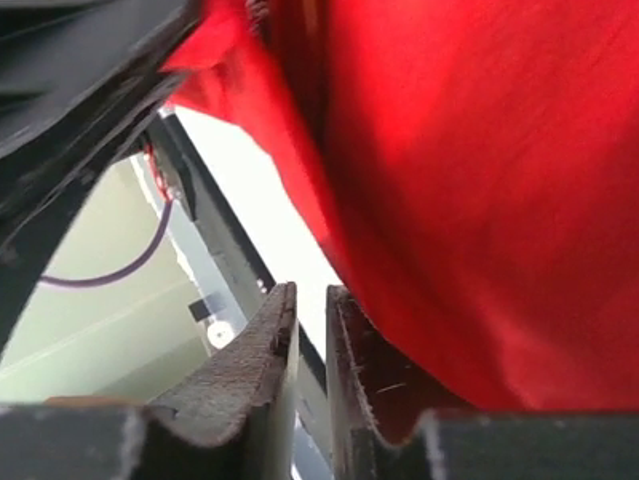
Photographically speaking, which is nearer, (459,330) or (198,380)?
(198,380)

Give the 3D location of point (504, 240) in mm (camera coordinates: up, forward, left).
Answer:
(0, 103, -30)

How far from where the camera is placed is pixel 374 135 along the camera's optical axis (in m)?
0.127

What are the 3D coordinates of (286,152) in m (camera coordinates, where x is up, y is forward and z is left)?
(0.021, 0.148, 0.008)

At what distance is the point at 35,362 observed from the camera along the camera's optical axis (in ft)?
5.433

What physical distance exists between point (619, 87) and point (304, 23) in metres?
0.079

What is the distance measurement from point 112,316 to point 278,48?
1658 mm

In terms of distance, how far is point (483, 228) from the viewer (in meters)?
0.106

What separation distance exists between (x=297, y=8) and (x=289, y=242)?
0.163 meters

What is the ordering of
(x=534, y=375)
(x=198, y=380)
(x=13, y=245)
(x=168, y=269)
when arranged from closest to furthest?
(x=198, y=380)
(x=534, y=375)
(x=13, y=245)
(x=168, y=269)

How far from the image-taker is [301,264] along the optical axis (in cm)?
28.4

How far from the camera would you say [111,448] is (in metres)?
0.035

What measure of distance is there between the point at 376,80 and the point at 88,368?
1850 millimetres

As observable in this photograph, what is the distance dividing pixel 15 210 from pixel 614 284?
116 millimetres

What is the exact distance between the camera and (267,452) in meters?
0.086

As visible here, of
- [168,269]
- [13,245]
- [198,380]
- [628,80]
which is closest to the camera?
[628,80]

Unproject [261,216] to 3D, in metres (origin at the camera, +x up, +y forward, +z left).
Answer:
(0.012, 0.316, 0.029)

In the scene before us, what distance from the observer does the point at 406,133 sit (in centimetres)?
11.5

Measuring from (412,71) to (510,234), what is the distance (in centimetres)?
3.2

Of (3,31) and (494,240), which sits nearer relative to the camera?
(494,240)

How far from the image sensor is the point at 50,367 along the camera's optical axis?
170.1cm

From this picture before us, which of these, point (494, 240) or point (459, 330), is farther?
point (459, 330)

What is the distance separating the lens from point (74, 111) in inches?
4.95
